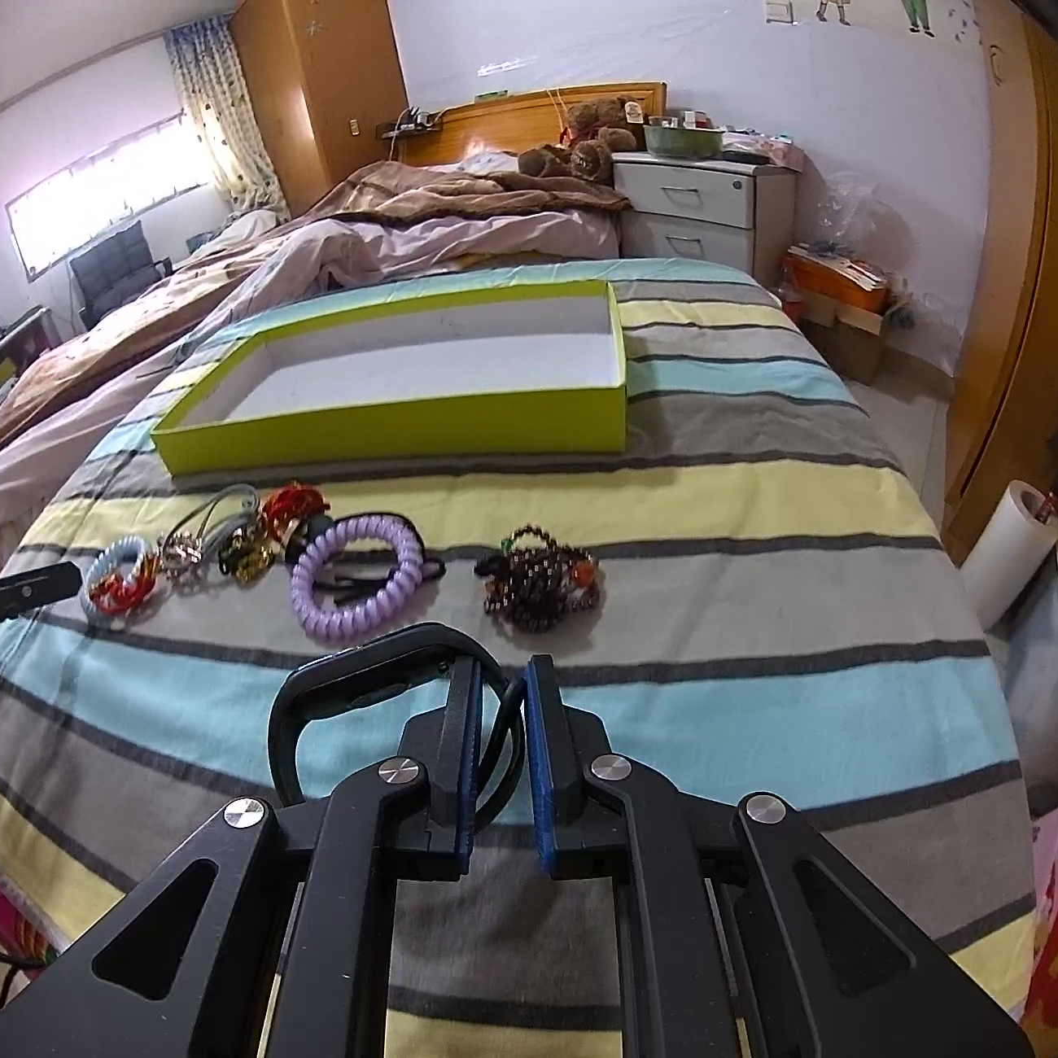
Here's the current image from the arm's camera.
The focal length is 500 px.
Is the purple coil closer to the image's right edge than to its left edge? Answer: no
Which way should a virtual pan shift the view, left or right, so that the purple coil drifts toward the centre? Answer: left
